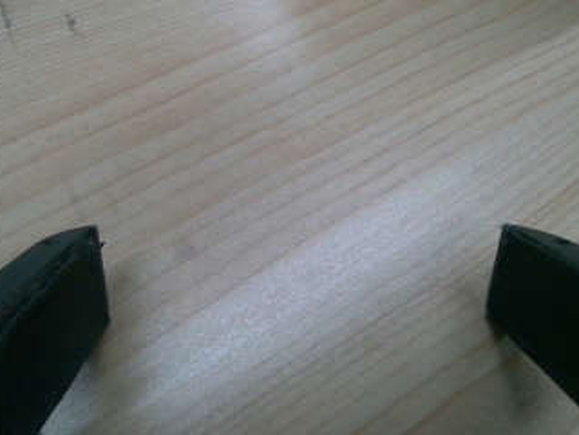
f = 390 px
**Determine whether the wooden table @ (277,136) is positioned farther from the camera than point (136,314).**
yes

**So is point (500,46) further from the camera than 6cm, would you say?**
yes

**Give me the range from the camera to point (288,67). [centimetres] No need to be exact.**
13cm

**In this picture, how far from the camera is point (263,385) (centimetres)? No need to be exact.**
9cm

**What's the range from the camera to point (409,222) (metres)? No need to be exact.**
0.11m

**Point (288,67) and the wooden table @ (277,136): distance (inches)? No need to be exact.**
1in

